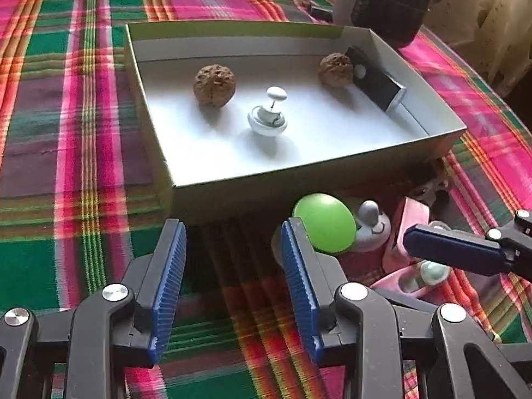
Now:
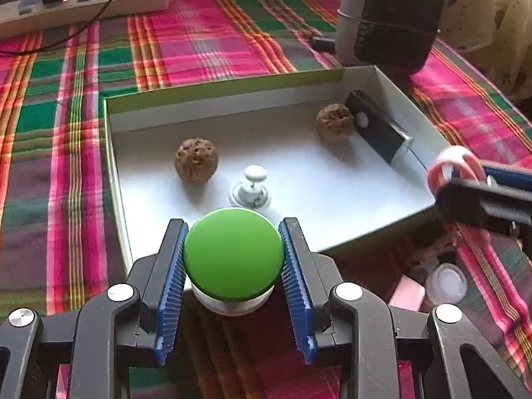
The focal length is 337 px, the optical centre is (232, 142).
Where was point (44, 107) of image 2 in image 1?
[55, 36]
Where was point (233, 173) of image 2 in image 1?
[247, 102]
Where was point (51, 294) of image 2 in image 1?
[60, 200]
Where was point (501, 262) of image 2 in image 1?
[489, 211]
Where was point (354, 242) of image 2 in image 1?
[367, 157]
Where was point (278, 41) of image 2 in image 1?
[280, 5]
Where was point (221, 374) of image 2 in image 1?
[244, 283]
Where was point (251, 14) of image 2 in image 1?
out of view
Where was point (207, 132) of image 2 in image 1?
[224, 63]
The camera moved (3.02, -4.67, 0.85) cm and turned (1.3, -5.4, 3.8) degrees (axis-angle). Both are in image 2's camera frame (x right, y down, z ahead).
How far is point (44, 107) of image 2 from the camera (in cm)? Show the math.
In image 1: (55, 36)
Lens distortion: too large to triangulate
Depth ≈ 26.3 cm
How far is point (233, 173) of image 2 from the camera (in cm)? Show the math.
In image 1: (247, 102)
Lens distortion: small
With the camera's turn undone = (247, 102) rotated by (-1.3, 5.4, -3.8) degrees = (276, 107)
Disparity in y = 107 - 173 = -66 px
Pixels from centre = 107 - 142 = -35 px
Depth = (focal length · move down - pixels from centre · move ahead) / disparity = (337 · (-4.67) - (-35) · 0.85) / (-66) = (-1573.79 - (-29.75)) / (-66) = -1544.04 / (-66) = 23.4 cm
